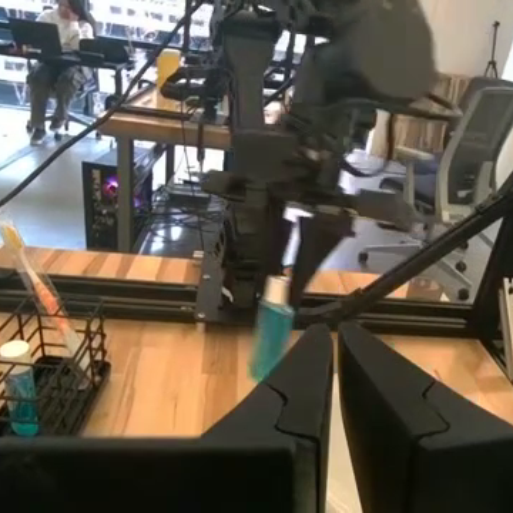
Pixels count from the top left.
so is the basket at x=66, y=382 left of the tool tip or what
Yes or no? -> Yes.
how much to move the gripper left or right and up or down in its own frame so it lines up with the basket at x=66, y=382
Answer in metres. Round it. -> Left 0.24 metres, down 0.22 metres.
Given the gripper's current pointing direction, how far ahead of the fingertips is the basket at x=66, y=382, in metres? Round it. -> 0.29 metres.
